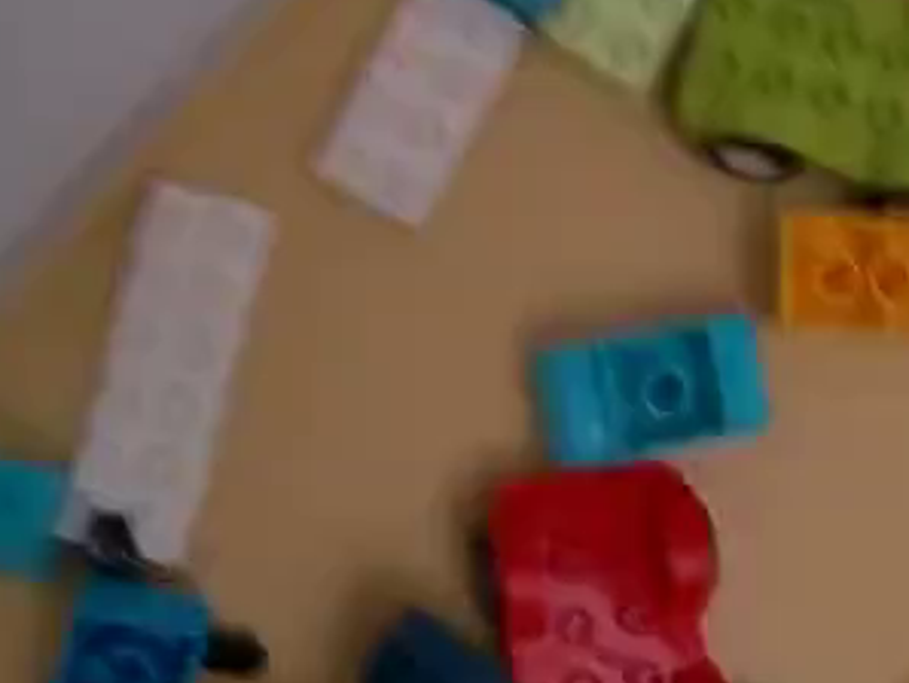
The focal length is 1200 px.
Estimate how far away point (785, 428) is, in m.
0.341
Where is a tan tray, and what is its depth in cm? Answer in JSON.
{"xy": [355, 318], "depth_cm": 32.6}
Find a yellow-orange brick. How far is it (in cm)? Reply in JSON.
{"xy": [889, 272], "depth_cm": 32.4}
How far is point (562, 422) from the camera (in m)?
0.317
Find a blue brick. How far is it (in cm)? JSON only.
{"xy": [654, 388], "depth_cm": 31.7}
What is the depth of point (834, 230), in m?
0.320
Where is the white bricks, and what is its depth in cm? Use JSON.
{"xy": [166, 364], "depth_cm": 31.4}
